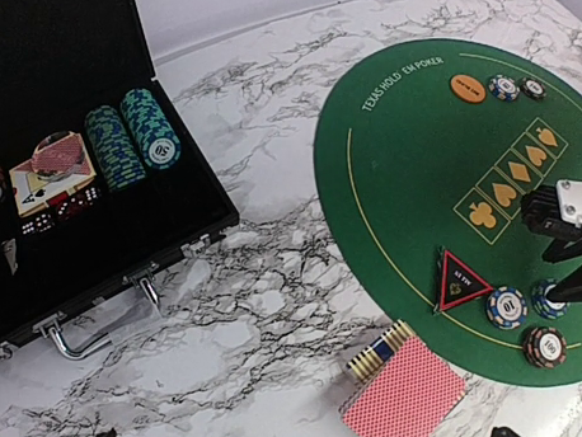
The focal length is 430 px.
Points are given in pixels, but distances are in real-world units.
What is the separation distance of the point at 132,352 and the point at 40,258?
0.435 ft

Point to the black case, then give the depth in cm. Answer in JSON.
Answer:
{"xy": [13, 114], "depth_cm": 37.8}

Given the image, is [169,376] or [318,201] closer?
[169,376]

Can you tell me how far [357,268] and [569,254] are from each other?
0.210 meters

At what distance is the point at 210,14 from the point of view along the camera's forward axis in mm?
521

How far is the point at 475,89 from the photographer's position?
1.696 feet

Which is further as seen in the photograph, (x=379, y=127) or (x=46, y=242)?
(x=379, y=127)

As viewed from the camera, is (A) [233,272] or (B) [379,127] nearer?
(A) [233,272]

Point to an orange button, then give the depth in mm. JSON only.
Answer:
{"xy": [468, 88], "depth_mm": 516}

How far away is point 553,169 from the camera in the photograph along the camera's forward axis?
0.463 metres

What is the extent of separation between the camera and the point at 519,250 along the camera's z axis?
1.331 feet

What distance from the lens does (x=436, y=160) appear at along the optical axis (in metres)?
0.454

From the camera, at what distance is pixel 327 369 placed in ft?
1.134

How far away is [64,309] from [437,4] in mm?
680

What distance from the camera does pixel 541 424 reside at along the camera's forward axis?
32.1 centimetres

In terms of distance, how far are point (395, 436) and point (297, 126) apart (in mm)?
329

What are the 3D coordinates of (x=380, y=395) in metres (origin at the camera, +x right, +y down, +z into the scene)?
(0.068, 0.135, 0.303)

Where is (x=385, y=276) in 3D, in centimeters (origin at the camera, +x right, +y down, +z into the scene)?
(8.7, 5.3, 38.6)

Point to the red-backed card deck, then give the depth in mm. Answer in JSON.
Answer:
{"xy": [404, 398], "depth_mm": 302}

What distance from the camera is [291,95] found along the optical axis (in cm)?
49.1
